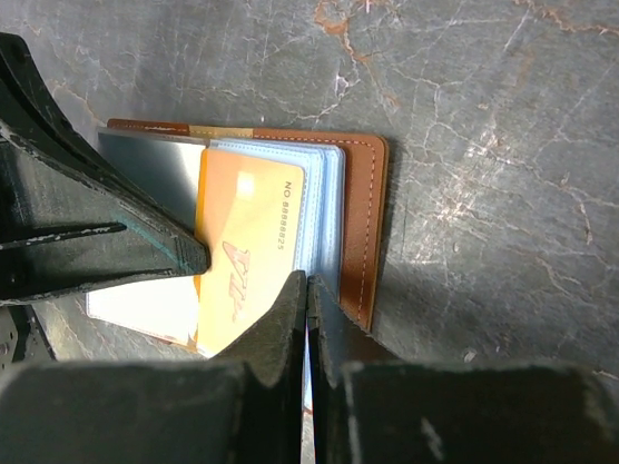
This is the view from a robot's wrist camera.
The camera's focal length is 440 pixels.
Input: Estimate the distance between the camera and pixel [124, 165]. Use mm. Roughly is fine.
Output: about 219 mm
Input: depth of pixel [33, 285]
Use mm. Roughly is fine.
Output: about 176 mm
Input: Could you estimate how far pixel [161, 109] is from the camera? Use mm. Roughly is fine.
Output: about 219 mm
Input: Is pixel [11, 405] less than 68 mm out from the lens?
Output: yes
Input: Which has the larger distance to the camera, pixel [430, 127] or pixel [541, 451]?
Output: pixel [430, 127]
Input: Quick one: depth of pixel [453, 435]? Use mm. Roughly is fine.
Output: about 31 mm
